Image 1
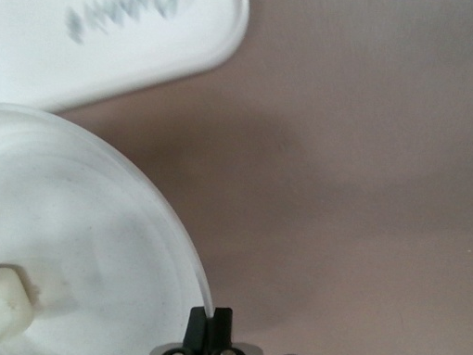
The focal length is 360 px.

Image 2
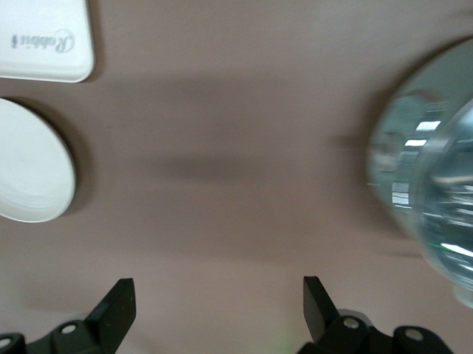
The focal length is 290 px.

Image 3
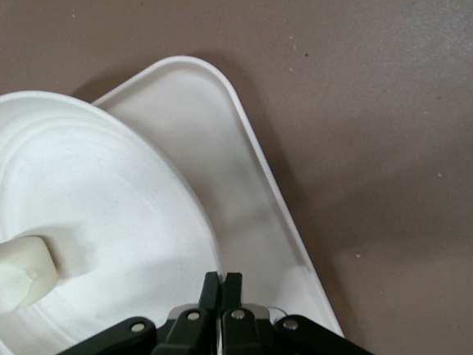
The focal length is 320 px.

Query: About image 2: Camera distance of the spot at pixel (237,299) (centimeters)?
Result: Roughly 50.0 cm.
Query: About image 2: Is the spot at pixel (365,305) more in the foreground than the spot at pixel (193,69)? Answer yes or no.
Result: No.
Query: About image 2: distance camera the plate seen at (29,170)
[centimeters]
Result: It's about 44.5 cm away.
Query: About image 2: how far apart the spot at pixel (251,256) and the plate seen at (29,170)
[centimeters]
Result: That's roughly 37.7 cm.
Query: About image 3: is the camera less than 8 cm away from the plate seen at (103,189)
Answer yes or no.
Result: No.
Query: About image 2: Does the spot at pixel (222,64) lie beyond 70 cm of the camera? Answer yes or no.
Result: No.
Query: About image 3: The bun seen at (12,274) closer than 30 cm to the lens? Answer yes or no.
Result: Yes.
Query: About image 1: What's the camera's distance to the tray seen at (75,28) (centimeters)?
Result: I'd say 21.9 cm.
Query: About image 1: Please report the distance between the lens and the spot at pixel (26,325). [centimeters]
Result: Maybe 21.2 cm.
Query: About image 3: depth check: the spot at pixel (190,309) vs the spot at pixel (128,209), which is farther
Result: That's the spot at pixel (128,209).
